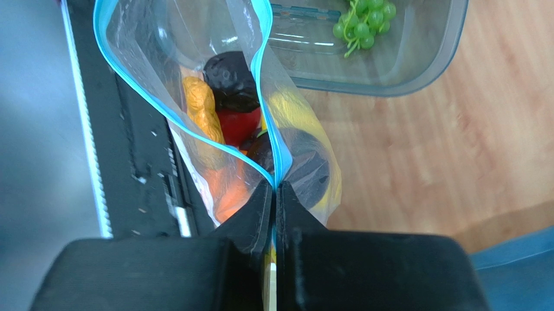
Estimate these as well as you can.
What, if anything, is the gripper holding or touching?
The blue edge of a clear bag

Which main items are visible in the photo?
Clear bag with blue edging, assorted produce-like items, green grapes, grey container, black gripper

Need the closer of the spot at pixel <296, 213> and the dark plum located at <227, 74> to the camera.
That would be the spot at pixel <296, 213>.

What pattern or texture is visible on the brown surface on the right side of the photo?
The brown surface has a wood-grain pattern.

